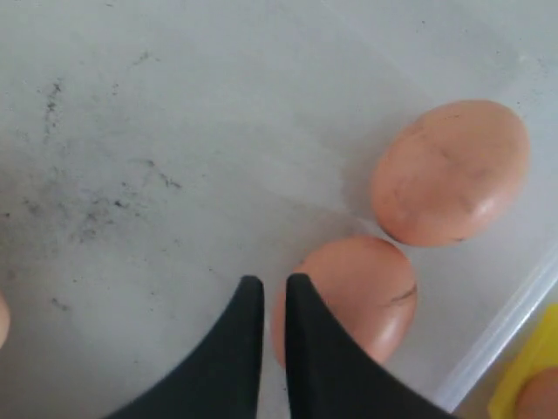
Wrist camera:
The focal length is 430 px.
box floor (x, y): <87, 217>
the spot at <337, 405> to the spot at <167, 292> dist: 12.1 centimetres
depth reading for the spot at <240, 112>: 16.9 centimetres
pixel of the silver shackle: not in view
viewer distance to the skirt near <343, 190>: not in the image
